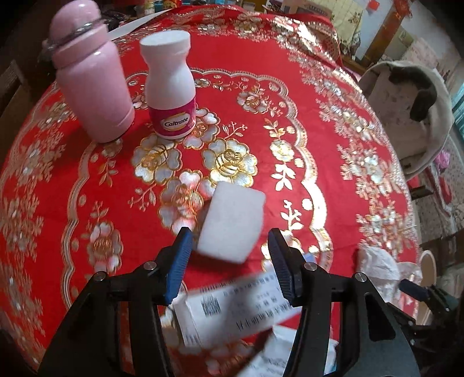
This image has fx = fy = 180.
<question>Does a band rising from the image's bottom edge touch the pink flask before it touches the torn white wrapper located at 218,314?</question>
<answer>No.</answer>
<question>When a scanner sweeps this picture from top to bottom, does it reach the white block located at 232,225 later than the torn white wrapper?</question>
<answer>No.</answer>
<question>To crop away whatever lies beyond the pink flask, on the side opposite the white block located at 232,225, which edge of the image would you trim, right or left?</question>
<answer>Left.</answer>
